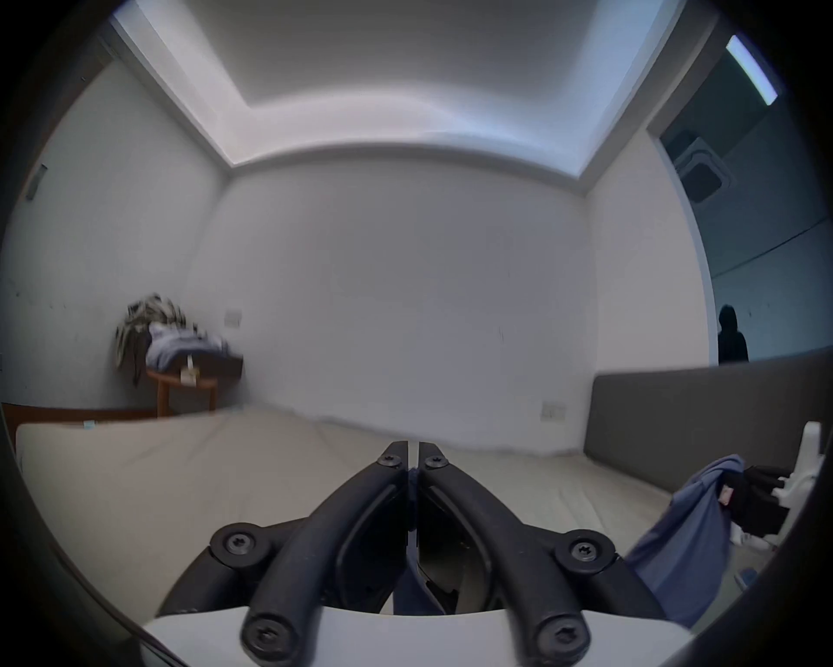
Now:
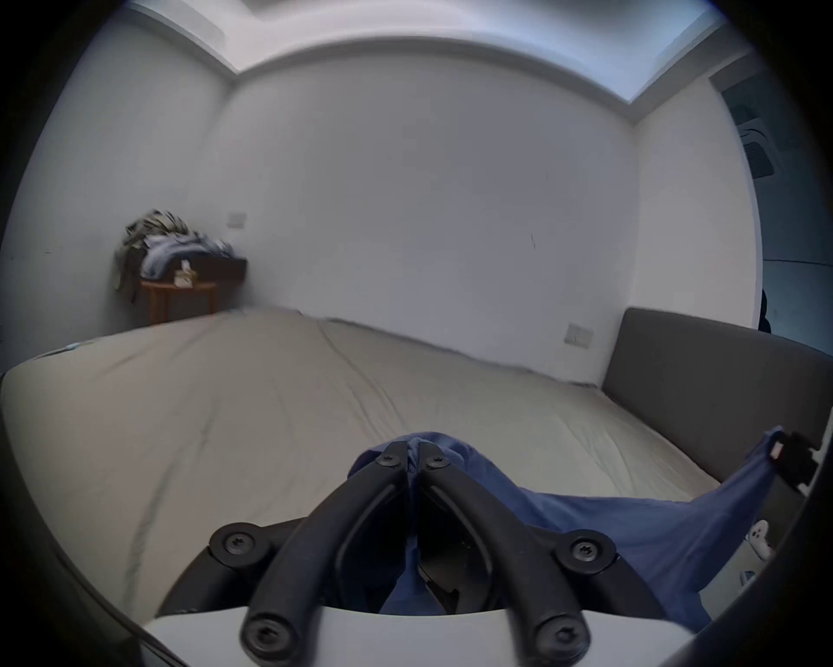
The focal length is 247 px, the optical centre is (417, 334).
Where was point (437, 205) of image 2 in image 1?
[414, 311]
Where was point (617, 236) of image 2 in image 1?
[578, 312]
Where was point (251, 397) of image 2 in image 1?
[271, 495]
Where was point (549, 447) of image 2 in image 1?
[525, 517]
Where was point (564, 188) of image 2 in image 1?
[525, 280]
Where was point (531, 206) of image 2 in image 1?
[497, 302]
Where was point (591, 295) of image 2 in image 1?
[560, 371]
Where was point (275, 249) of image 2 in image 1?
[270, 350]
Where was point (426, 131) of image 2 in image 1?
[401, 241]
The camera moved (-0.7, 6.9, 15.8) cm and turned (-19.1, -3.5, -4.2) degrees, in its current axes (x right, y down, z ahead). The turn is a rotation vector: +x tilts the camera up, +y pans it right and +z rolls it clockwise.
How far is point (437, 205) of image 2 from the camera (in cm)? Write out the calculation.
Match in image 1: (414, 311)
Lens distortion: too large to triangulate
Estimated depth ≈ 112.9 cm
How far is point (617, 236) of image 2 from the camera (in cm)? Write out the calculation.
Match in image 1: (578, 312)
Lens distortion: too large to triangulate
Estimated depth ≈ 102.9 cm
